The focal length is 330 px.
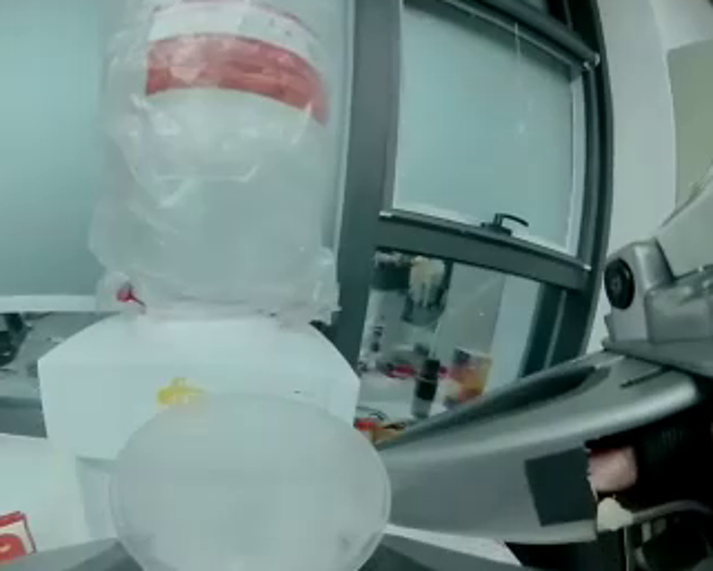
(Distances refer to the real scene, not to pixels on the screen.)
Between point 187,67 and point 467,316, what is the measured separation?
4.584ft

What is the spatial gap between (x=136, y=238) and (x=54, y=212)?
707 millimetres

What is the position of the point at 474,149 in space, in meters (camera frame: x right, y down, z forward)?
(0.358, -0.406, 1.050)

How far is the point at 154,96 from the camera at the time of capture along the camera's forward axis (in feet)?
0.827

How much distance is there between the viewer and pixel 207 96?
0.263 m

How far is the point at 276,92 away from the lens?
294 mm

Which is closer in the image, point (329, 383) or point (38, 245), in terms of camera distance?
point (329, 383)

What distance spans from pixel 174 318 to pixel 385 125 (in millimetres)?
770

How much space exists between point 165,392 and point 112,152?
22.7 cm

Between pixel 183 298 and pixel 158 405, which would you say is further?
pixel 183 298

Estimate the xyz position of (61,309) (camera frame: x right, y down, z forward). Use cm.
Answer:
(-76.7, 2.2, 67.0)

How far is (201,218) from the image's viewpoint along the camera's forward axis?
0.908 ft

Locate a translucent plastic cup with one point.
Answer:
(247, 532)

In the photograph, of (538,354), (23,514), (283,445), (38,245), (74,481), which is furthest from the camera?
(538,354)

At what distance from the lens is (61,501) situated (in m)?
0.408

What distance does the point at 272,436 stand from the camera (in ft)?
0.293

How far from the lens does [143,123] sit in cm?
25.1

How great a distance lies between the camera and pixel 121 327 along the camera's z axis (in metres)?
0.292
